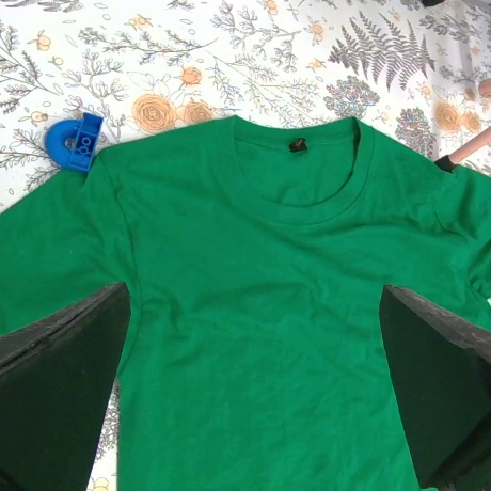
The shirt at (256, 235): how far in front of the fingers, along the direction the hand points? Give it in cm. Approx. 19.2 cm.
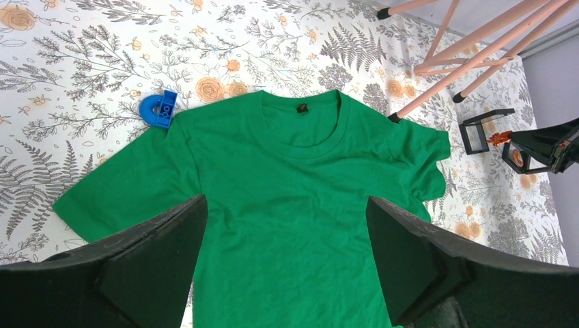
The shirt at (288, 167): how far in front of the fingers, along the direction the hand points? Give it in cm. Approx. 19.6 cm.
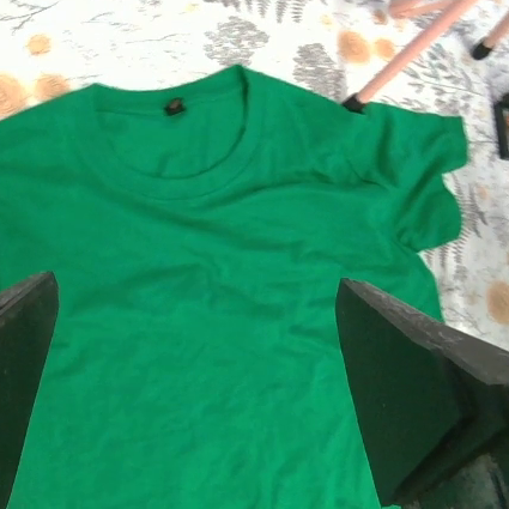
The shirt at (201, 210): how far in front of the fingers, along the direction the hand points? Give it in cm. Approx. 21.1 cm.
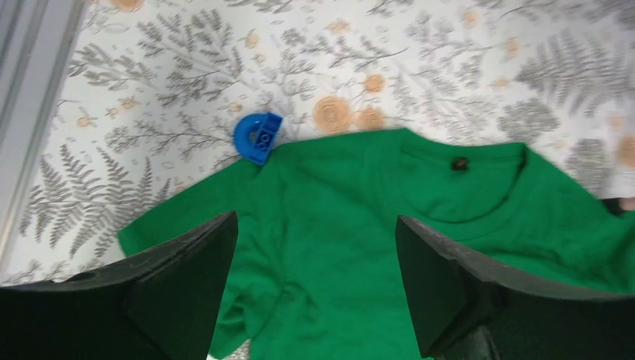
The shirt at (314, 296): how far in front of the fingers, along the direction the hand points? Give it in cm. Approx. 3.2 cm.
